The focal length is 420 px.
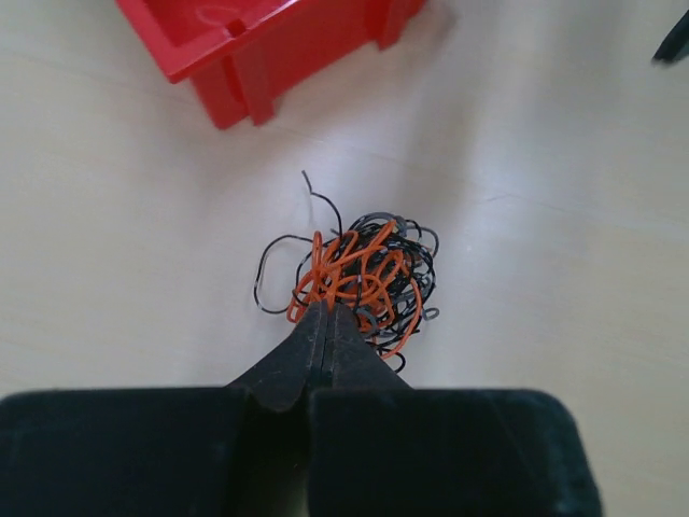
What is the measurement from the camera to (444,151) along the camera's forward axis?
0.834 feet

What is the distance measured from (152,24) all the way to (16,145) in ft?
0.43

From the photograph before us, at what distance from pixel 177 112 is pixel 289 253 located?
0.11m

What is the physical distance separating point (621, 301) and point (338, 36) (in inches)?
8.88

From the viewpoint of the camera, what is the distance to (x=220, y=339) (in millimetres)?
232

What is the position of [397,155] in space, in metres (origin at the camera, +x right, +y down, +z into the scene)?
(0.030, -0.065, 0.252)

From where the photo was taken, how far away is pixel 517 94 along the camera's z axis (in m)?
0.26

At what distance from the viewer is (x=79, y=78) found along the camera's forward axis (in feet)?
0.80

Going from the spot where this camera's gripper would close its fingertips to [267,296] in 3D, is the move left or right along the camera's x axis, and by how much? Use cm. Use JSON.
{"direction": "left", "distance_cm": 3.9}

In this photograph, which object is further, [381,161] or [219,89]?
[381,161]

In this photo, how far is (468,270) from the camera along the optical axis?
0.809 ft

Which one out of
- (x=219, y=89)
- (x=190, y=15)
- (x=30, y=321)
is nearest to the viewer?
(x=219, y=89)

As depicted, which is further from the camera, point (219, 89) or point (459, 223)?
point (459, 223)

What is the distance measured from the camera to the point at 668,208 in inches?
10.26

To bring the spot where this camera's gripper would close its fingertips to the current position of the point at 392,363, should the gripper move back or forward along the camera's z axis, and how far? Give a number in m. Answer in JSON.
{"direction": "forward", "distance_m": 0.087}

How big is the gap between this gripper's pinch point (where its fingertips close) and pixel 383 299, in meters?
0.06

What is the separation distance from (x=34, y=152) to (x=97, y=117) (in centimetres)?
3.9

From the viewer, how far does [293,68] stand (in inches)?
9.00

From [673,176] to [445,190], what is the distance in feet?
0.49

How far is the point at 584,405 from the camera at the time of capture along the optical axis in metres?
0.24

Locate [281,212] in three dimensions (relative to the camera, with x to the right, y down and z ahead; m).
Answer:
(-0.038, -0.030, 0.243)

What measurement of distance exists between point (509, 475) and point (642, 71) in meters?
0.33

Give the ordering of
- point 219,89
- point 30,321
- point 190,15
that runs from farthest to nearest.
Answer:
point 190,15
point 30,321
point 219,89

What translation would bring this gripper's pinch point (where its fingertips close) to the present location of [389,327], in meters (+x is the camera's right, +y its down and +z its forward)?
(0.026, 0.015, 0.057)

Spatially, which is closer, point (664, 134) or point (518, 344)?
point (518, 344)

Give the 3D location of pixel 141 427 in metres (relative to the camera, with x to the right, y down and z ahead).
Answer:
(-0.016, 0.013, 0.032)

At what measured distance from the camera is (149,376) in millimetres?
227
